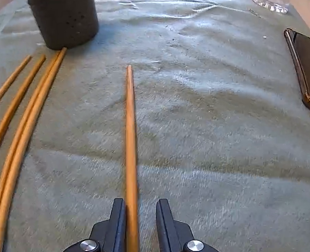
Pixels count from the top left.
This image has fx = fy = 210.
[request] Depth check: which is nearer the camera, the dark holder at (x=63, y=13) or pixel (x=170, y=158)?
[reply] pixel (x=170, y=158)
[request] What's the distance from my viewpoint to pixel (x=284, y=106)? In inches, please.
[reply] 6.9 in
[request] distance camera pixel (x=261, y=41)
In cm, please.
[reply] 23.9 cm
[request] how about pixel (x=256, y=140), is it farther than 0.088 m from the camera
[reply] yes
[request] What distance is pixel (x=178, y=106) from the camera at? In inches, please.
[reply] 6.8 in
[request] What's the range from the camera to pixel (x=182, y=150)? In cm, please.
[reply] 15.0 cm
